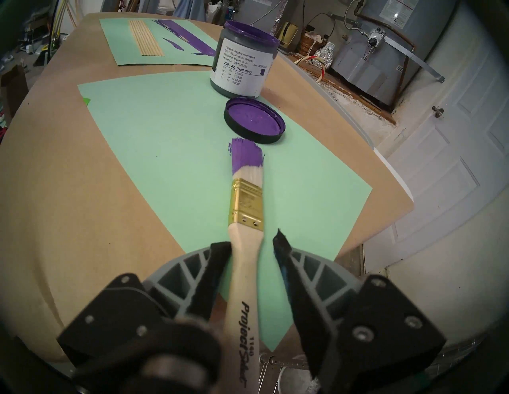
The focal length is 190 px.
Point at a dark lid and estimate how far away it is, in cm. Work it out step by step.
Pixel: (248, 117)
Edge pixels: (225, 108), (282, 133)
Apparent size = sqrt((282 - 225)^2 + (133 - 108)^2) = 62 px
Physical size: about 7.1 cm
Distance from the camera = focal length * physical size / apparent size = 190 * 7.1 / 62 = 21.8 cm
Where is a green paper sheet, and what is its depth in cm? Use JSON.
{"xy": [170, 144], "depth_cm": 15.8}
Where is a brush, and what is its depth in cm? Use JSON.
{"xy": [241, 349], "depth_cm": 7.6}
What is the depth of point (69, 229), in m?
0.091
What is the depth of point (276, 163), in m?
0.193
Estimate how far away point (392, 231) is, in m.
1.028
